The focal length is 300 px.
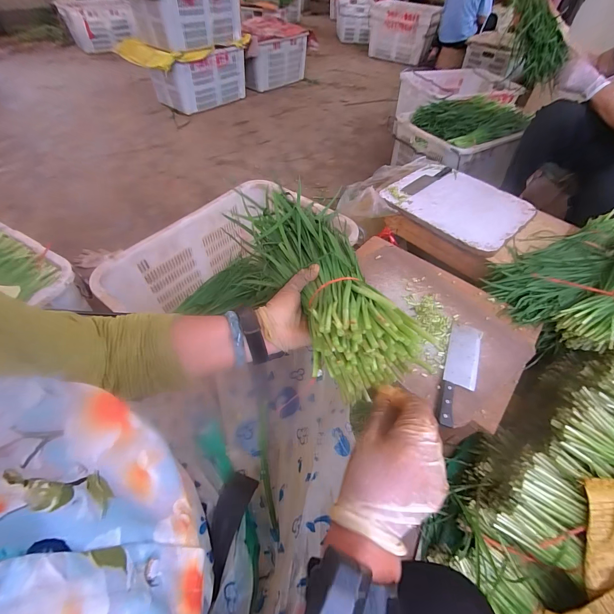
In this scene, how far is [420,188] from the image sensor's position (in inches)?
44.73

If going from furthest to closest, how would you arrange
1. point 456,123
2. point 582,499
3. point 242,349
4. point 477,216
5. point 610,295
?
point 456,123 > point 477,216 > point 610,295 > point 582,499 > point 242,349

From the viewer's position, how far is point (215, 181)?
5.197 feet

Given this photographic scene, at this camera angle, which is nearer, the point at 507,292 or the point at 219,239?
the point at 507,292

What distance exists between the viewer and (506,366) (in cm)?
69.0

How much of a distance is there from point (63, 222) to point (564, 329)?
1958 millimetres

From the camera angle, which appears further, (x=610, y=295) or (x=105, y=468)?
(x=610, y=295)

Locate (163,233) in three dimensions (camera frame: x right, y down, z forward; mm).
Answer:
(-428, -221, 900)

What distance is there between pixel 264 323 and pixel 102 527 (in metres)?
0.240

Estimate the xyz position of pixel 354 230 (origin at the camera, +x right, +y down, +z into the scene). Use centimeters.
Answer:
(15.0, -24.2, 95.2)

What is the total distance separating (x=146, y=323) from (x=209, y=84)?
7.301 ft

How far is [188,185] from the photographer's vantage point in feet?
5.213

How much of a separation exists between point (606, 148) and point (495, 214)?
60.6 centimetres

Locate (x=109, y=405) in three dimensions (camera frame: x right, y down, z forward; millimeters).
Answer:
(-151, 75, 229)

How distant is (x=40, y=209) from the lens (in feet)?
4.809

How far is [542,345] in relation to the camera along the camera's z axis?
81.9cm

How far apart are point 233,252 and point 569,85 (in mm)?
1409

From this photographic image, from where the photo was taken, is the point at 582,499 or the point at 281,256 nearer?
the point at 281,256

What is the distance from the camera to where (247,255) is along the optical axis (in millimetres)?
1234

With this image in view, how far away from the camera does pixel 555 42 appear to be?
1145 millimetres

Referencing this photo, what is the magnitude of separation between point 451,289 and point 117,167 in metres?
1.848

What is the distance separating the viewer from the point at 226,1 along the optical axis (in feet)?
5.745

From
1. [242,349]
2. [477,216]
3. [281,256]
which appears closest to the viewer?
[242,349]
